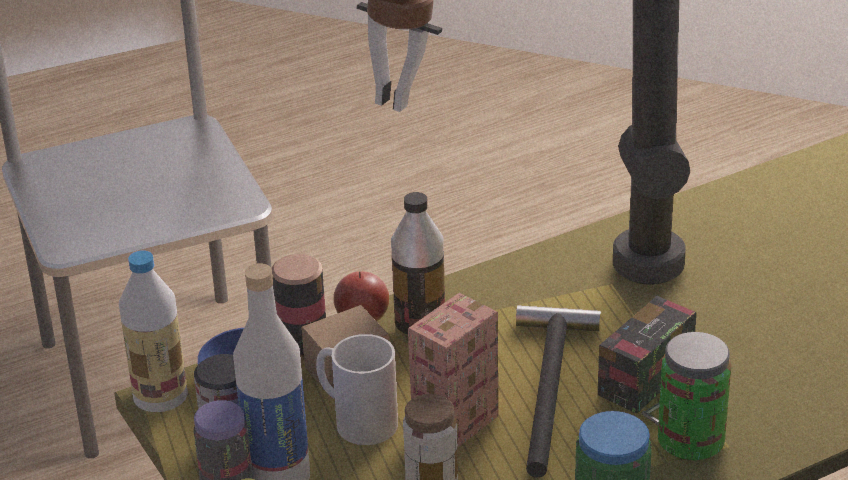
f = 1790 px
From the camera's viewpoint, the farther of the spot at (534,162) and the spot at (660,366) is the spot at (534,162).
Of the bottle at (416,265) and the spot at (515,233), the shallower in depth is the bottle at (416,265).
The bottle at (416,265) and the jar at (430,439) are 1.0 ft apart.
As the crow flies, the spot at (354,335) to the spot at (660,366) is 1.3 ft.
The straight-line distance between the spot at (534,162) and the spot at (786,475) is 7.4 ft.
The camera's distance to the jar at (430,439) comes out to 6.7 ft.
The estimated distance from the spot at (515,233) to the spot at (705,415) is 6.5 ft.
